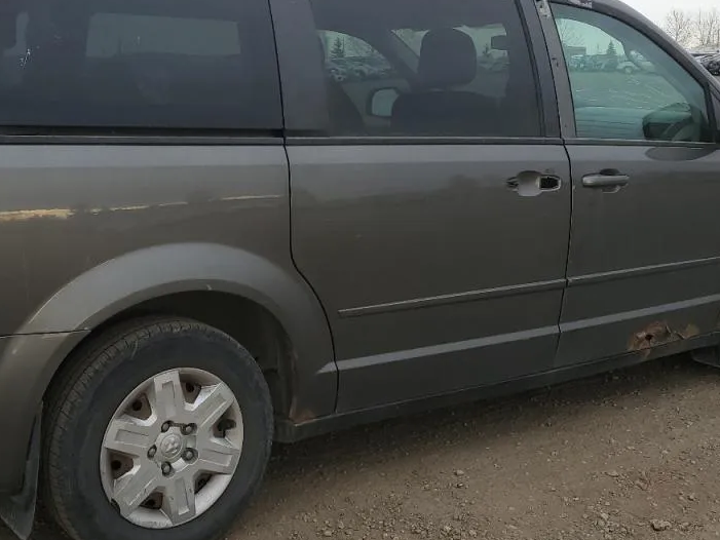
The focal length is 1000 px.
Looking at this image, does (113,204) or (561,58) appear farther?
(561,58)

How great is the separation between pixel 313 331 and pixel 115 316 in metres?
0.68

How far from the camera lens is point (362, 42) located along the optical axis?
3.37 m

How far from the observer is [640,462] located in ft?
13.0

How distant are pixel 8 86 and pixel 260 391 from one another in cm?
119

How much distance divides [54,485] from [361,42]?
1.73 metres

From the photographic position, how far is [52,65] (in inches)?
107

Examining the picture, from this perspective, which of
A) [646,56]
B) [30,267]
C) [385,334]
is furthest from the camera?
[646,56]

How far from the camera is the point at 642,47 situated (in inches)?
172

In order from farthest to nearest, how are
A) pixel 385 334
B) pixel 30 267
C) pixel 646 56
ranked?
pixel 646 56 → pixel 385 334 → pixel 30 267

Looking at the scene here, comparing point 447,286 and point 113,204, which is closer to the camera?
point 113,204

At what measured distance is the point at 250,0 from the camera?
312 cm

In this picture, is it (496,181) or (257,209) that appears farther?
(496,181)

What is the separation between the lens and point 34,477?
278 centimetres

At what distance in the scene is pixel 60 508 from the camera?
279cm

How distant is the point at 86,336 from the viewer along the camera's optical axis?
9.04 ft

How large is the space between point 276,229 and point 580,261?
1425 millimetres

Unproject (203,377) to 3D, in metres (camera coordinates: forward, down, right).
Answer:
(2.98, 0.32, -0.47)

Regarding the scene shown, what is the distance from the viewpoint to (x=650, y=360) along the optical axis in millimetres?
5096

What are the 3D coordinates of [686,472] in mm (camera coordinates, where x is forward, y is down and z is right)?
(3881, 761, 1219)

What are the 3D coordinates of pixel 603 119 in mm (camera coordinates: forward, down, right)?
(4085, -600, 964)

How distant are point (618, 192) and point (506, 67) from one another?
70 cm

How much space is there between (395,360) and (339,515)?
562mm
